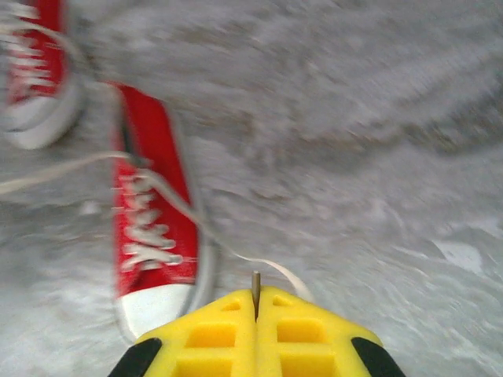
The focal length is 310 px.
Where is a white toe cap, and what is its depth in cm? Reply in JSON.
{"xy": [147, 309], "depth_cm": 24.5}
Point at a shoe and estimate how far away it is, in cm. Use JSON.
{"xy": [44, 88], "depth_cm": 36.0}
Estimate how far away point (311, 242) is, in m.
0.271
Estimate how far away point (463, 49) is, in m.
0.285
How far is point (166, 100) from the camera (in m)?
0.360
